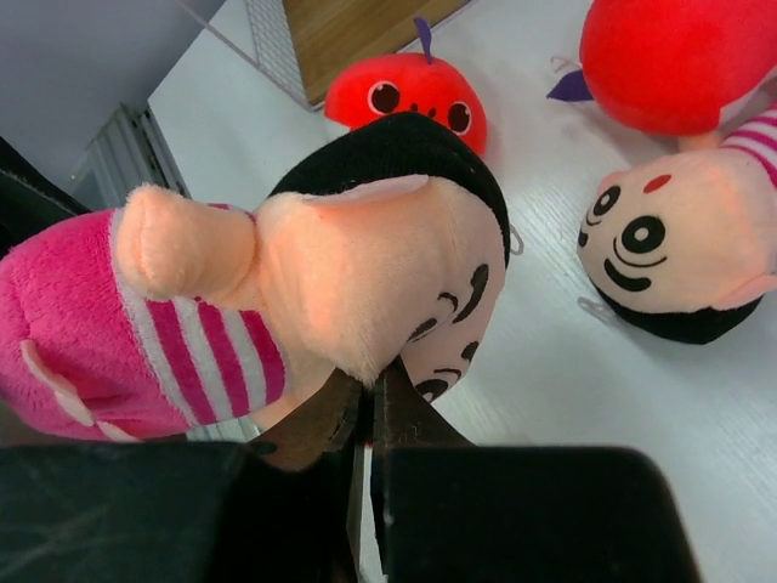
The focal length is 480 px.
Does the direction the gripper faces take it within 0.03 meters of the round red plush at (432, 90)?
no
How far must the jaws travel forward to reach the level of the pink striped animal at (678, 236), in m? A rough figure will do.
0.09 meters.
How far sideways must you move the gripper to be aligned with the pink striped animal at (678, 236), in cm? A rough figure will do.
About 15 centimeters right.
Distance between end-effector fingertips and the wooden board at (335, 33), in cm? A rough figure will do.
That's about 45 centimeters.
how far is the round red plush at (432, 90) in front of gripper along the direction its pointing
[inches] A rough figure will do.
10 inches forward.
